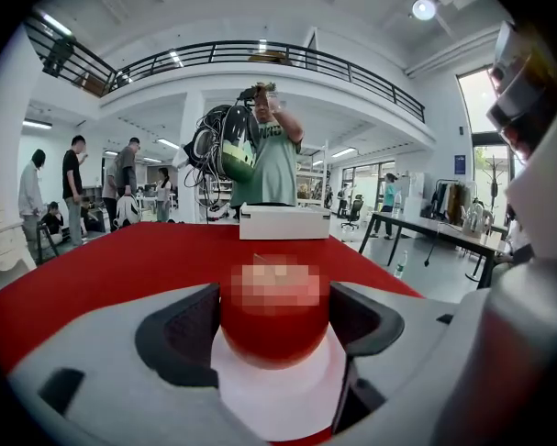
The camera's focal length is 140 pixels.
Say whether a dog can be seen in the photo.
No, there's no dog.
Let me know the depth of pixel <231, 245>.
Approximately 306mm.
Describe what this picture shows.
A gripper's dark-padded jaws are around a round red object above a red surface, with people standing around a large white room with an upper balcony.
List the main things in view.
A gripper, a round red object, a white disc-like item, a red tabletop, a white box, several people, a dark table, a clothes rack and a balcony railing.
